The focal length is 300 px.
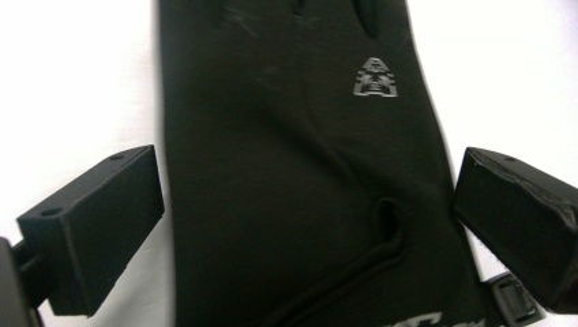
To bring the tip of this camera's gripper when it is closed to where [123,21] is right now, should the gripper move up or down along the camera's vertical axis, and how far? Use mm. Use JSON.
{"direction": "up", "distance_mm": 71}

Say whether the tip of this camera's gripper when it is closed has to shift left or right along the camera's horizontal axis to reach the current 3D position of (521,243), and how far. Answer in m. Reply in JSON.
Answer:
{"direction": "right", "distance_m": 0.037}

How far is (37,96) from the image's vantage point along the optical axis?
4.57 inches

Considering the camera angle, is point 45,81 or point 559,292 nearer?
point 559,292

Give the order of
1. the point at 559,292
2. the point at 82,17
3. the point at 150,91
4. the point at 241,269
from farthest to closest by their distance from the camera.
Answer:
the point at 82,17 > the point at 150,91 > the point at 241,269 > the point at 559,292

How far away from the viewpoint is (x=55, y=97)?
117mm

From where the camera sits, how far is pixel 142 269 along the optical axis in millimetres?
90

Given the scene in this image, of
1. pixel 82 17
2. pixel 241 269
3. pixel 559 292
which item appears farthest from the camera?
pixel 82 17

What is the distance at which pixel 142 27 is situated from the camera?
12.8 cm

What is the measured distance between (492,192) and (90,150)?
0.129 m

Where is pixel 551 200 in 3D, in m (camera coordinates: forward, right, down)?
(0.054, 0.049, 0.007)

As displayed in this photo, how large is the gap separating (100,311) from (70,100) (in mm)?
82

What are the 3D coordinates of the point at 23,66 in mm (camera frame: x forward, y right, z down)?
(119, -107, -39)

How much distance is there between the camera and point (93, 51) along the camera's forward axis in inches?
4.97

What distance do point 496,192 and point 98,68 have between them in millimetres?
147

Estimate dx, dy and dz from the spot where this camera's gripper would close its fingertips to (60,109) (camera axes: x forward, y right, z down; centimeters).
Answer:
(0.4, -10.1, -2.8)

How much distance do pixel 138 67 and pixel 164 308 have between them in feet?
0.305

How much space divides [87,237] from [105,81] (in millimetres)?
92

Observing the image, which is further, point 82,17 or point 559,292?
point 82,17

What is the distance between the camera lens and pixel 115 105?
12.0cm

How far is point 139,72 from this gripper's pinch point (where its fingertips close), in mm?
82

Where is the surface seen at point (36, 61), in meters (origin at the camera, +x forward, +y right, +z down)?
(0.120, -0.103, -0.042)

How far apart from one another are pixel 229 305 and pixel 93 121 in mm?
89

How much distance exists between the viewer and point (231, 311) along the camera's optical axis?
0.284ft

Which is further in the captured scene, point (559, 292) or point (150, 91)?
point (150, 91)

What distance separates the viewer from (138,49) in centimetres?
12.5

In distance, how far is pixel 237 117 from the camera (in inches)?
4.20
